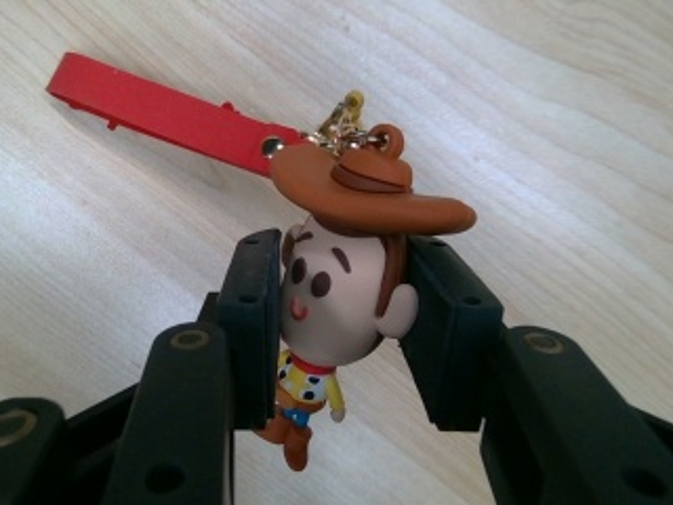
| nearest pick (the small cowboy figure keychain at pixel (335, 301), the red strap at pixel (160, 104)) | the small cowboy figure keychain |
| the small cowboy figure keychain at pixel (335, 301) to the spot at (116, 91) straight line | 126 millimetres |
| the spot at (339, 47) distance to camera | 184 millimetres |
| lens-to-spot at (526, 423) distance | 63 millimetres |
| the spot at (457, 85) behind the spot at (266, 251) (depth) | 96 millimetres |
